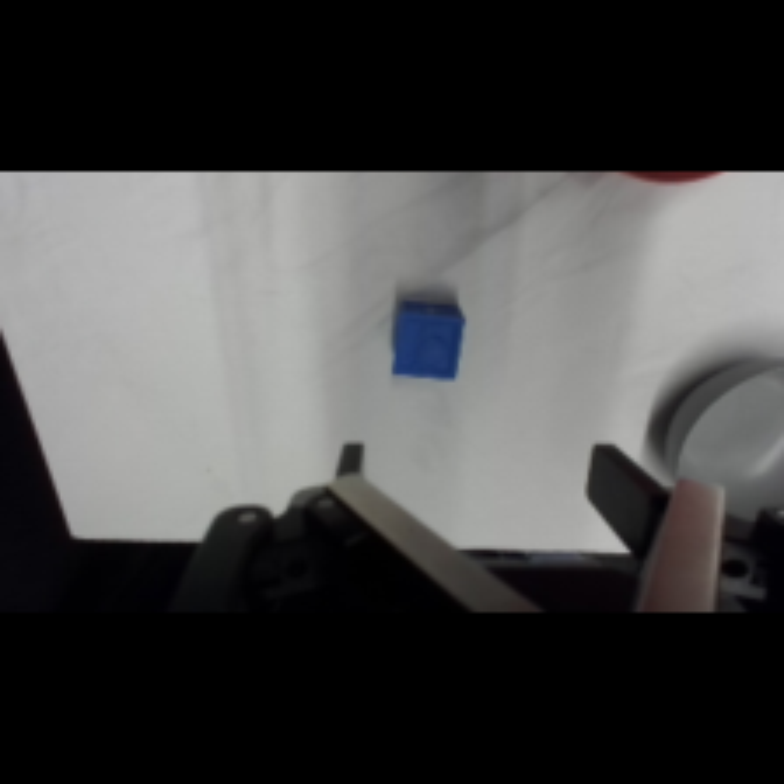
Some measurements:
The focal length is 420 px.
The real-world width of the blue cube is close to 5.4 cm.
